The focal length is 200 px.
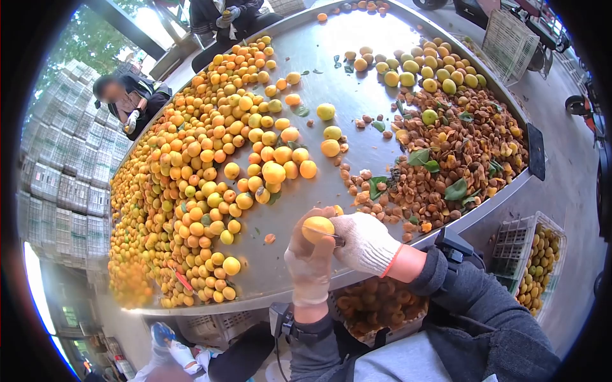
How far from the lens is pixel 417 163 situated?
0.40 metres

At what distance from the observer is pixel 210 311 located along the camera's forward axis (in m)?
0.42

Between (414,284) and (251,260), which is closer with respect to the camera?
(414,284)

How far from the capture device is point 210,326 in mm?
843

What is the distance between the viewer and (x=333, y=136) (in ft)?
1.51

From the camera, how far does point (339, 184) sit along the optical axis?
0.45m

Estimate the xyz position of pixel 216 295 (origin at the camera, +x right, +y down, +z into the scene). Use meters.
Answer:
(-0.277, 0.291, 0.448)

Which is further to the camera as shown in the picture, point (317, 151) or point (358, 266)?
point (317, 151)

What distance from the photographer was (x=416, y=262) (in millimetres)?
236

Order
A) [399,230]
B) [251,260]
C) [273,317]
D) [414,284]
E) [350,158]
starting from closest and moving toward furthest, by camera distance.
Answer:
1. [414,284]
2. [273,317]
3. [399,230]
4. [350,158]
5. [251,260]

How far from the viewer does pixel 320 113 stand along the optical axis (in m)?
0.48

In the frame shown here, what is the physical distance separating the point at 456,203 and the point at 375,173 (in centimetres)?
19.9

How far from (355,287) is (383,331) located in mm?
186

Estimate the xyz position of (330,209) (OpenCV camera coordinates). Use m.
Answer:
(0.023, 0.024, 0.295)

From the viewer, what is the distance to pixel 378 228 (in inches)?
10.70

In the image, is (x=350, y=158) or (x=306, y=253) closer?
(x=306, y=253)

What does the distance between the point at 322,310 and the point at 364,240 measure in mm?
149

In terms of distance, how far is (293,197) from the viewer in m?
0.50

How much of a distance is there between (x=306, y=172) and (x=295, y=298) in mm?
282

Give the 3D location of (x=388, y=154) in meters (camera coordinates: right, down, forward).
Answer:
(0.178, -0.093, 0.444)

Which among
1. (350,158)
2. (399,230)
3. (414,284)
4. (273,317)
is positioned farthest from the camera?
(350,158)

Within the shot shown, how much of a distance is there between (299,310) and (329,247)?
0.412 ft

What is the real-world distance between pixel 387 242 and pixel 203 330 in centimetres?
116.6
